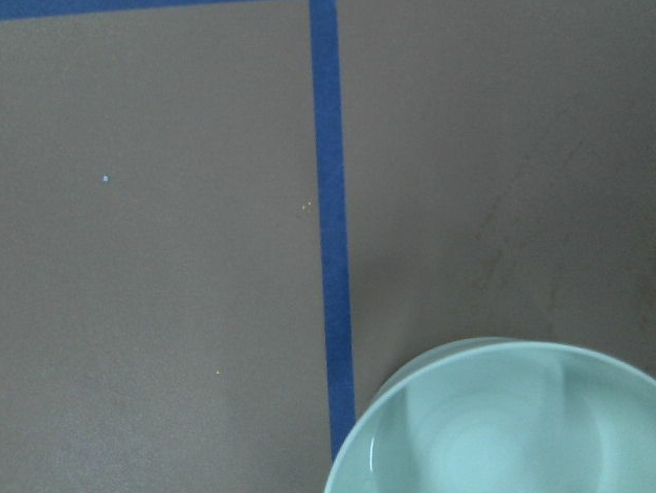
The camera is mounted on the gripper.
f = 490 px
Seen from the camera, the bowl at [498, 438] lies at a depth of 18.6cm.
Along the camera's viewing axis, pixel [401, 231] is 18.3cm out.
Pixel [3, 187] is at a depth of 19.1cm.
